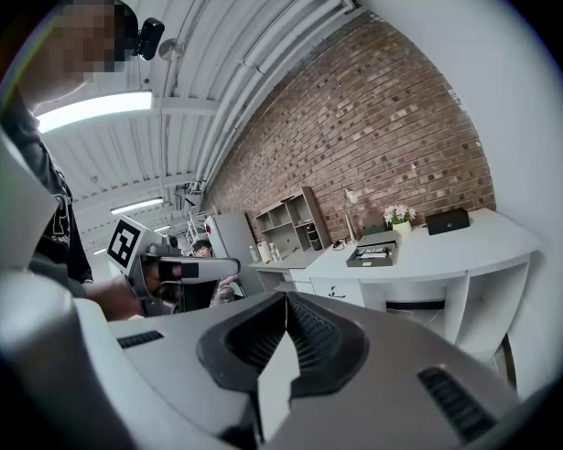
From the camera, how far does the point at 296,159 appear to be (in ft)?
4.35

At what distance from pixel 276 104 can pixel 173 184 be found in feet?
9.17

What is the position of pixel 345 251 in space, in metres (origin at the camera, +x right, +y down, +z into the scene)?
(0.456, 0.186, 0.919)

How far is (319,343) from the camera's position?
0.208 feet

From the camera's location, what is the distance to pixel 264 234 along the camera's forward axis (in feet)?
6.21

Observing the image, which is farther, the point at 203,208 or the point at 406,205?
the point at 203,208

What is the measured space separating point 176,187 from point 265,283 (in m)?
3.54

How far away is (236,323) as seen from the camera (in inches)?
2.24

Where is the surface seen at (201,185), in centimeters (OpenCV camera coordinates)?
(-186.2, -93.0, 293.3)

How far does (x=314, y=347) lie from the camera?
0.07 meters

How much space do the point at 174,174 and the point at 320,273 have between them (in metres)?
3.60

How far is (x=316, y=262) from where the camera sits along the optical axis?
3.026 feet

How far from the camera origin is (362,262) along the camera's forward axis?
0.61 m

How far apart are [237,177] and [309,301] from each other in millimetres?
2410

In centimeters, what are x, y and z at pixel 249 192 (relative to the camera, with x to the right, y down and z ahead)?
(-49.1, -49.8, 206.6)

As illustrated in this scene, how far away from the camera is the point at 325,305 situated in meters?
0.08

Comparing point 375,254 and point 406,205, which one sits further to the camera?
point 406,205

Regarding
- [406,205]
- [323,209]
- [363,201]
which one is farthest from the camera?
[323,209]

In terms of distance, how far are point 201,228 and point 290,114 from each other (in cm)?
285.3

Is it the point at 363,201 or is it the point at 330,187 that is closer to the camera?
the point at 363,201

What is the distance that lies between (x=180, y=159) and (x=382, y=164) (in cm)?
325.7

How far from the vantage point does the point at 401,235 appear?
729mm

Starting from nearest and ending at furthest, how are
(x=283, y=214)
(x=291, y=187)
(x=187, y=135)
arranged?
(x=291, y=187), (x=283, y=214), (x=187, y=135)
